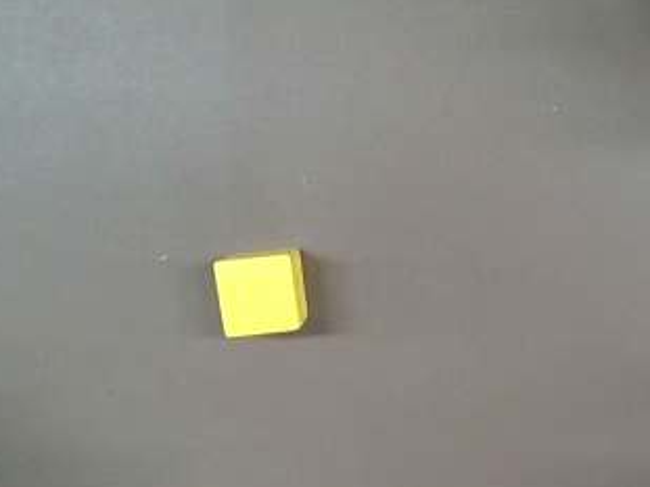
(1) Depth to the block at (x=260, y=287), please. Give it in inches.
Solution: around 20.1 in
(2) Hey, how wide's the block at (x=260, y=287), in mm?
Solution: around 54 mm
